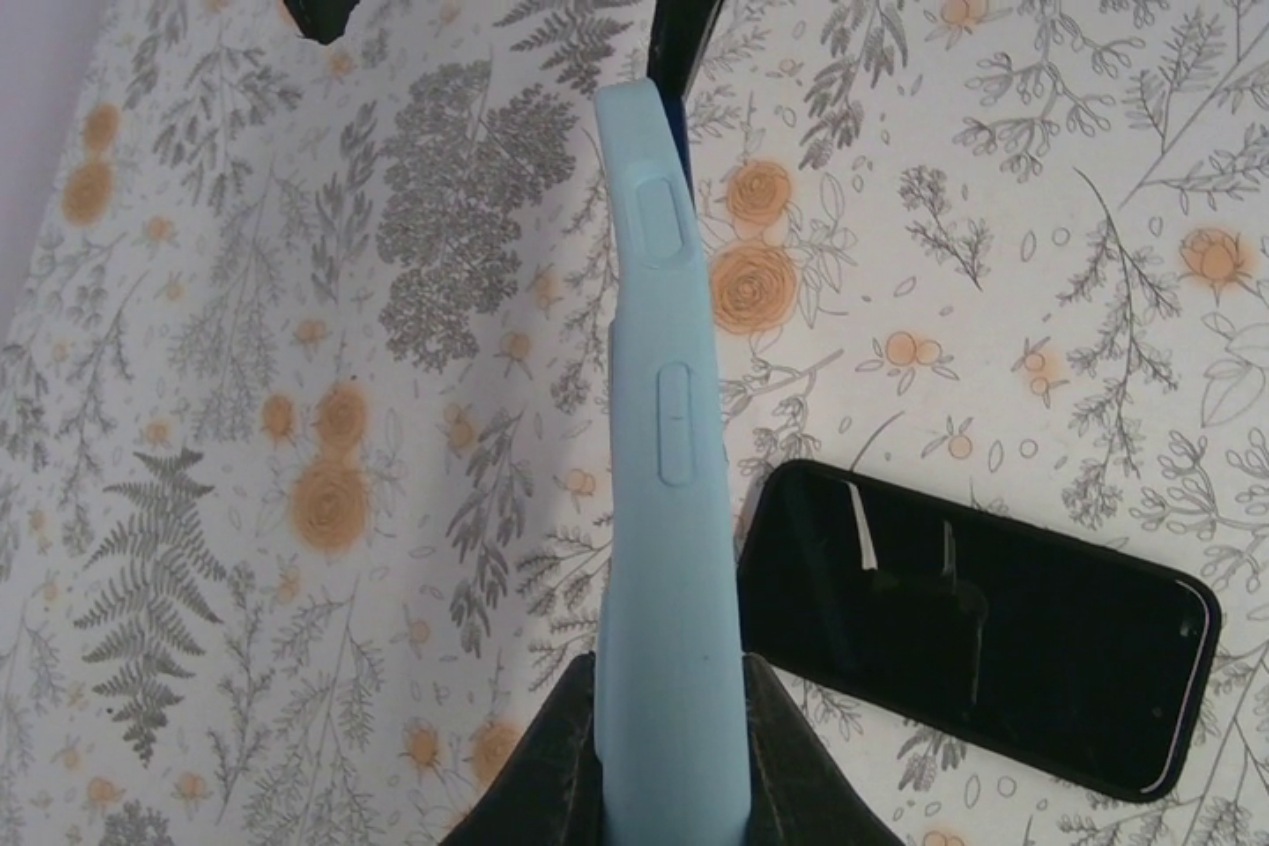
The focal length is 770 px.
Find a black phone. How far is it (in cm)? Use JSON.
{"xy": [1017, 635], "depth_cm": 25.6}
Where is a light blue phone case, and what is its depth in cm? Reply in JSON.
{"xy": [670, 677], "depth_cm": 6.8}
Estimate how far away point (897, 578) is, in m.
0.27
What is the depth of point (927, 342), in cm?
28.6
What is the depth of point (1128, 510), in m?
0.26
